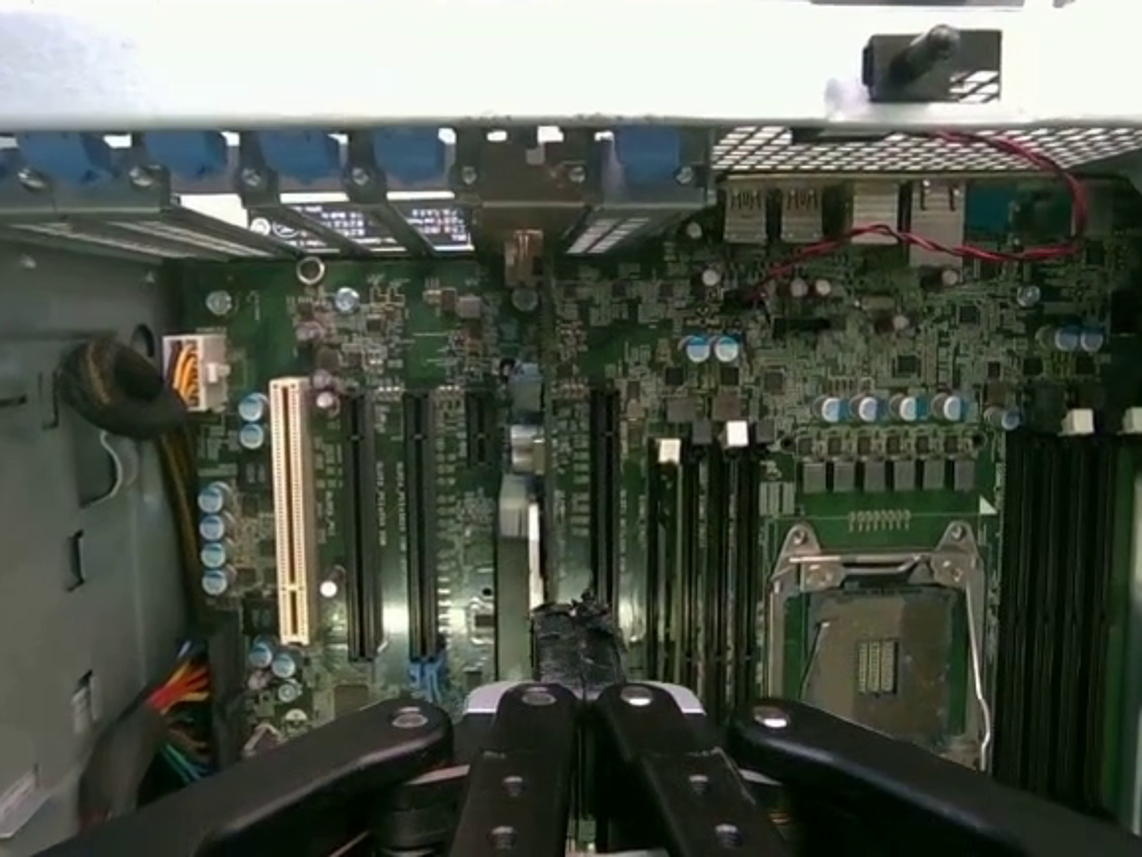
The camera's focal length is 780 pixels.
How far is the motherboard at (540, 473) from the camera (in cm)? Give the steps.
Physical size ≈ 27.4 cm
Endpoints: (200, 473), (1006, 473)
Size in the image = 1006 − 200 = 806 px
Depth = focal length × physical size ÷ size in the image = 780 × 27.4 ÷ 806 = 26.5 cm
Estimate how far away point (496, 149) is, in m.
0.145
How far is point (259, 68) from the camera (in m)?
0.105
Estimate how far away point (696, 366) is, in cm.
25.9
